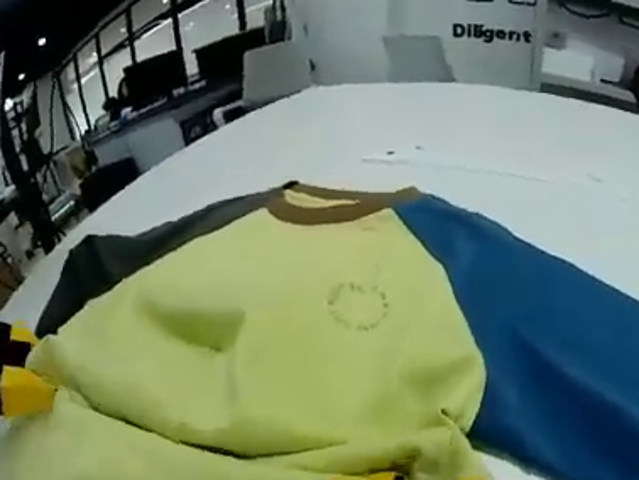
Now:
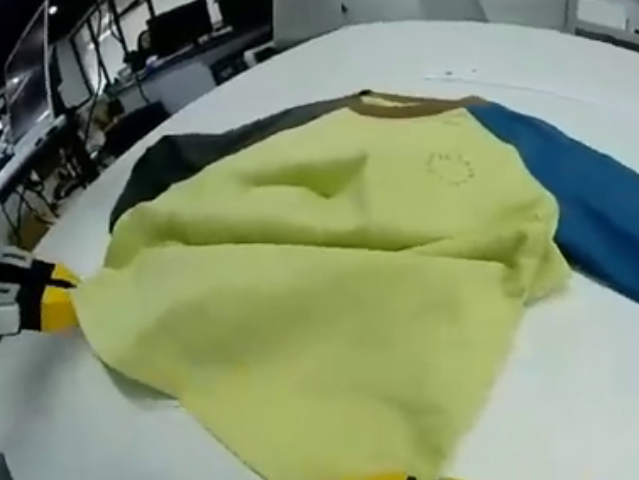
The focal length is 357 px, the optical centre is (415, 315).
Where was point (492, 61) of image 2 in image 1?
[443, 133]
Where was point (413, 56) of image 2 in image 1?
[358, 130]
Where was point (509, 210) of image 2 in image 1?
[418, 381]
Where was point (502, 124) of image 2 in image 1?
[435, 229]
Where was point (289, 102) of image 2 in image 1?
[219, 194]
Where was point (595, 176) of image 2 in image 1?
[545, 300]
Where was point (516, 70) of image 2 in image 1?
[467, 143]
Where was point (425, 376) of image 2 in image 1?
out of view
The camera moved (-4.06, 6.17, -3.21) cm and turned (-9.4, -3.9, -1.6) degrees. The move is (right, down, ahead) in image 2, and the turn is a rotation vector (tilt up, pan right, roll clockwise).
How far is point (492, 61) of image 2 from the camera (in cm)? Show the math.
Match in image 1: (443, 133)
Lens distortion: too large to triangulate
Depth by eye ≈ 42.1 cm
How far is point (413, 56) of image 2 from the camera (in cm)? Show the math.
Match in image 1: (358, 130)
Lens distortion: too large to triangulate
Depth by eye ≈ 45.2 cm
